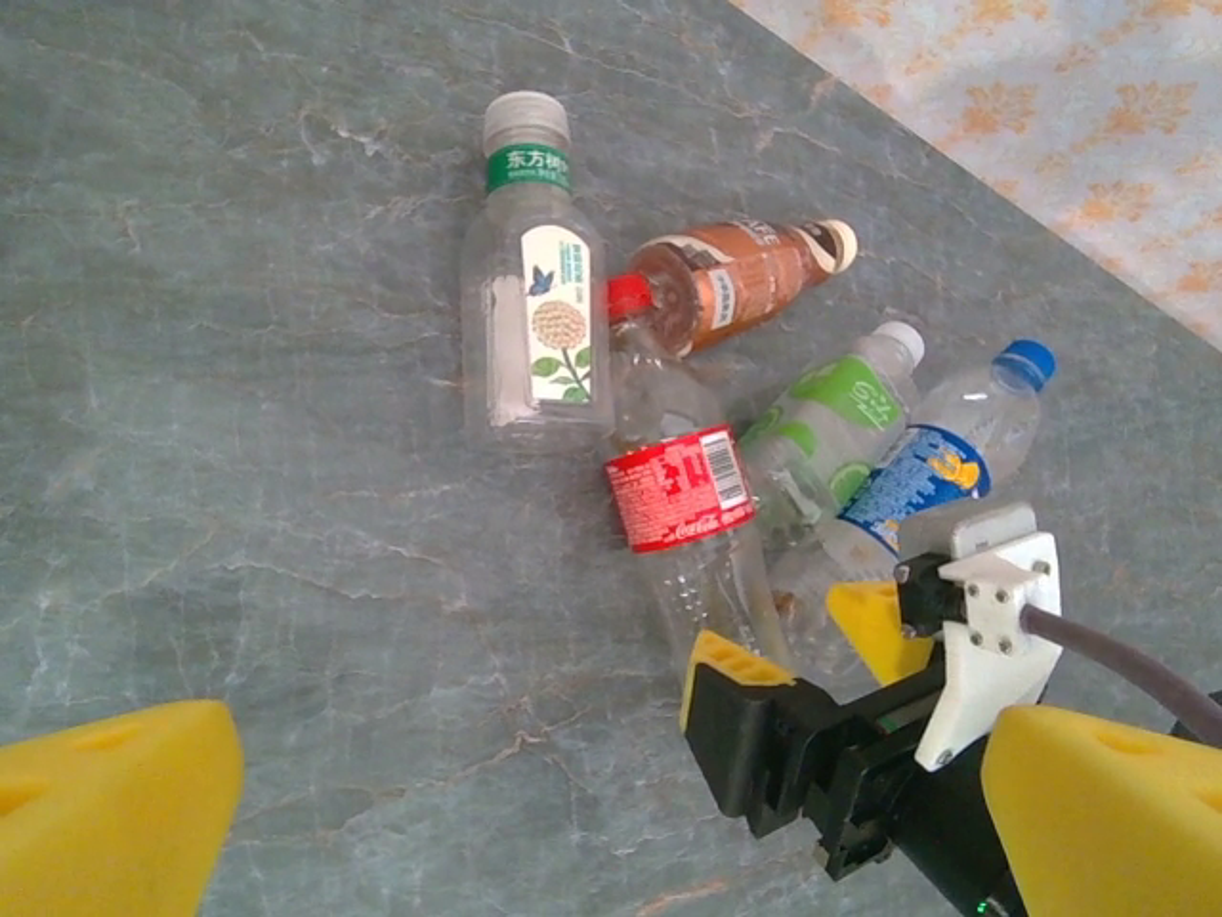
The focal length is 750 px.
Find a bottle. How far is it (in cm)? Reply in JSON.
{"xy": [537, 381], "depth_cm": 30.5}
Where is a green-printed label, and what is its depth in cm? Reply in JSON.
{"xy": [524, 161], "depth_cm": 33.5}
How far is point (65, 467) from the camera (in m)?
0.276
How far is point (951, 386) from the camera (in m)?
0.421
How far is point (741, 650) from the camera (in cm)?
29.4
